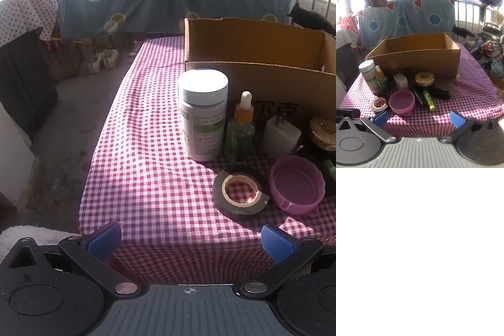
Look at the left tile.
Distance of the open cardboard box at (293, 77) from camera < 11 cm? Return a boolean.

False

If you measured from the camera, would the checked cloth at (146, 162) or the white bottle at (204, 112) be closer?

The white bottle

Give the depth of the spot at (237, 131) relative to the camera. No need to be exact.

Approximately 22 cm

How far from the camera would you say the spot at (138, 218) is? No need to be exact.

Approximately 23 cm

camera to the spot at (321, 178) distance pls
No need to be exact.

Approximately 20 cm

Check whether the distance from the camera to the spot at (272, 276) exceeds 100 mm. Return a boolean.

False

